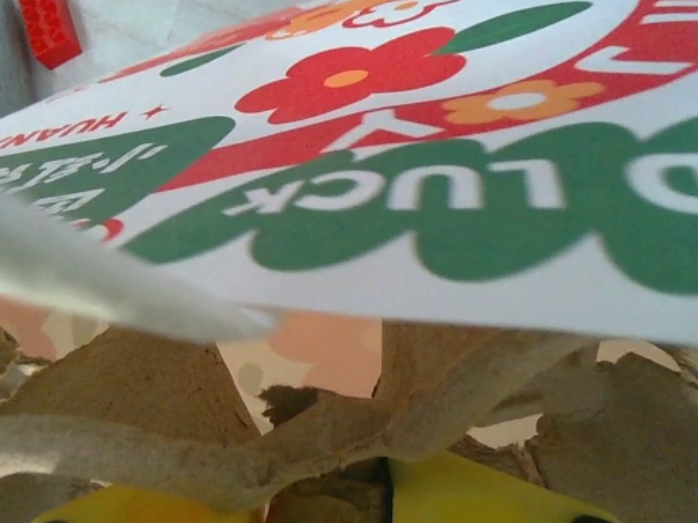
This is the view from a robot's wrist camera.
In this image, the depth of the red brick at x=48, y=19 is roughly 40.3 centimeters.
From the camera's viewpoint, the farther of the cup carrier at x=318, y=443 and the point at x=10, y=15 is the point at x=10, y=15.
The camera depth at the point at x=172, y=14 is 40.7 centimeters.
The point at x=440, y=431 sits 6.7 centimeters from the camera.
Measured point to point, the point at x=440, y=431 and the point at x=125, y=337 are 5.3 centimeters apart.
From the viewpoint of this photo, the point at x=125, y=337 is 8.6 centimeters away.
From where the picture was taken, the point at x=54, y=53 is about 40.5 centimeters away.
